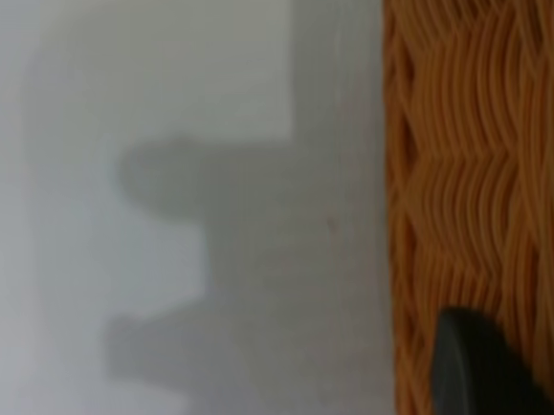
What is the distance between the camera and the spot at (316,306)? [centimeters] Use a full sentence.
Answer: The distance between the lens and the spot at (316,306) is 25.9cm.
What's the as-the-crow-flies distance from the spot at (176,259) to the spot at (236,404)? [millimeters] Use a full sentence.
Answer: The estimated distance from the spot at (236,404) to the spot at (176,259) is 69mm.
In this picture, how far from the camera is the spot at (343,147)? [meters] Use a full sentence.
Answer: The distance from the camera to the spot at (343,147) is 0.262m.
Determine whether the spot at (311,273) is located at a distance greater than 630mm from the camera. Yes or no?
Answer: No
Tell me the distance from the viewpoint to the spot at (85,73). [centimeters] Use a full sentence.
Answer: The camera is separated from the spot at (85,73) by 25.4cm.
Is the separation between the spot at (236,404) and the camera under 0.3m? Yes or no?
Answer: Yes
